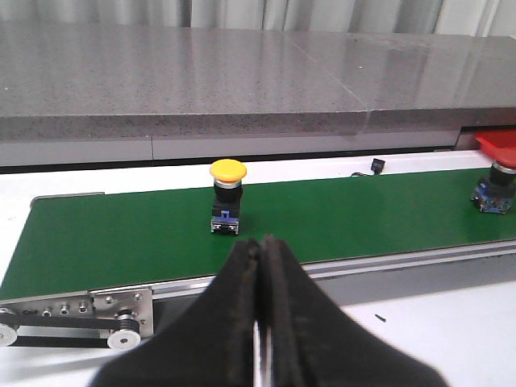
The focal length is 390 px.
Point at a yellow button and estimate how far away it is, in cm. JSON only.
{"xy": [226, 169], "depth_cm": 40.2}
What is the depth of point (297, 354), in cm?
6.7
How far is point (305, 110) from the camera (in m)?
0.672
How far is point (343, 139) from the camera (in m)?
0.730
